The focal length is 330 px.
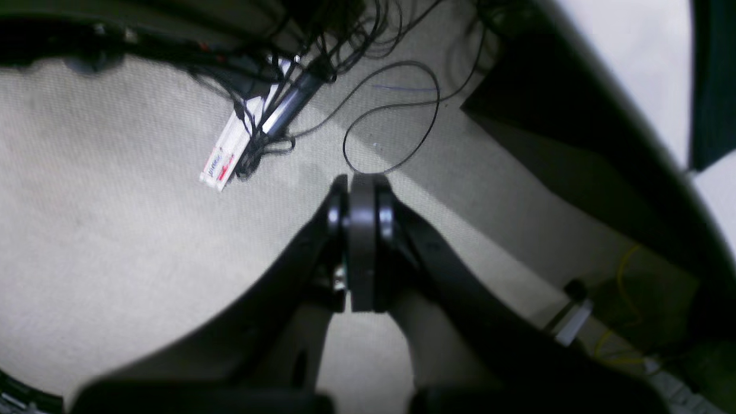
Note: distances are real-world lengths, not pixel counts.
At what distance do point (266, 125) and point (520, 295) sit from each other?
1.039 metres

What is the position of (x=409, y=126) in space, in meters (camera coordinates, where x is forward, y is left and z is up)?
(0.871, -0.110, 0.215)

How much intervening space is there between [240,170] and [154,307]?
1.861 feet

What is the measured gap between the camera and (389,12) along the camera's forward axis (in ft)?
2.463

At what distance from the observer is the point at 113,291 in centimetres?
97.8

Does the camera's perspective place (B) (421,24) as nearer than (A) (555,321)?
Yes

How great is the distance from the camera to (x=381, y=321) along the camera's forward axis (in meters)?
1.124

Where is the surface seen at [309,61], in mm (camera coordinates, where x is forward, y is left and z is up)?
(757, 136, 338)

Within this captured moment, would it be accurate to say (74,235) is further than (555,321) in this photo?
No

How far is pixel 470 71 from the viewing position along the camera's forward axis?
830 millimetres

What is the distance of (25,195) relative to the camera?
32.47 inches

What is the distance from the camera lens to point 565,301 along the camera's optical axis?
1232 millimetres

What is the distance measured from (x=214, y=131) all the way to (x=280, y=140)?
0.533 feet

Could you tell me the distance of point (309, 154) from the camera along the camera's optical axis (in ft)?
2.863

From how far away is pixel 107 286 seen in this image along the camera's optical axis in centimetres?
96.9

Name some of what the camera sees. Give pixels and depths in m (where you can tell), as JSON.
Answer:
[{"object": "T-shirt", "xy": [717, 78]}, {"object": "white strip", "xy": [229, 149], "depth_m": 0.815}]

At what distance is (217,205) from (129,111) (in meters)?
0.302
